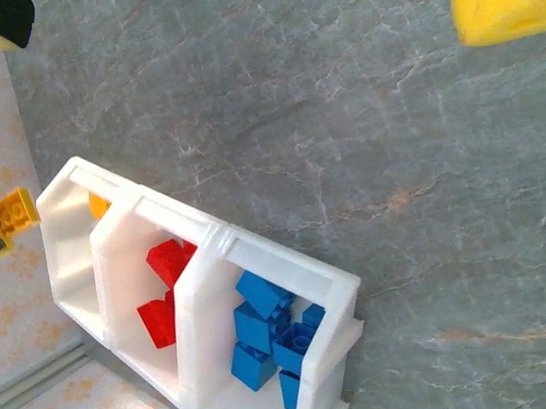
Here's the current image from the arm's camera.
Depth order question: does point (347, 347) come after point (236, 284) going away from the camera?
No

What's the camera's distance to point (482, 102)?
24.2 cm

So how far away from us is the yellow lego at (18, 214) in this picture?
37.2 cm

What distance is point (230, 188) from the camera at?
38.5 cm

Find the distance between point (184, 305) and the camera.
34.4 cm

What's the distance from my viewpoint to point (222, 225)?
35.8 cm

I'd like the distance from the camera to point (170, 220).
38.3 cm

